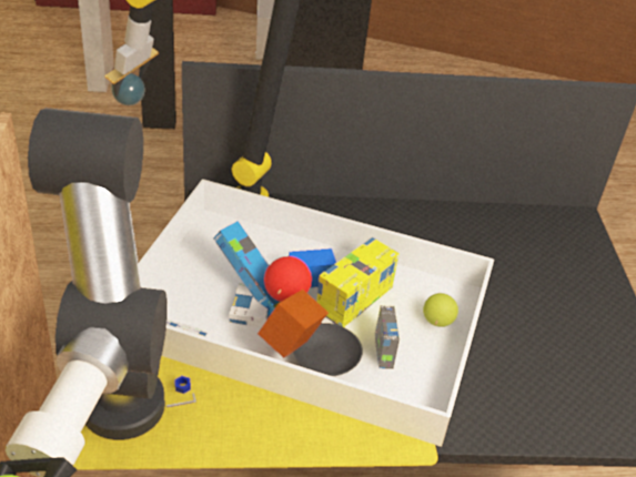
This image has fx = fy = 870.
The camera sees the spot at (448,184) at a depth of 1.89 m.
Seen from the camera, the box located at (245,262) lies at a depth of 1.56 m.
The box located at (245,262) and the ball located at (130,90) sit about 0.49 m from each other.
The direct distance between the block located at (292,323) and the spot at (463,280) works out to 0.43 m.
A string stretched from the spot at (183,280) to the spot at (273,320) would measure 0.28 m.
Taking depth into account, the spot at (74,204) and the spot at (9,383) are 0.93 m apart.
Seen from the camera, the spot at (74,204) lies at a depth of 1.00 m.
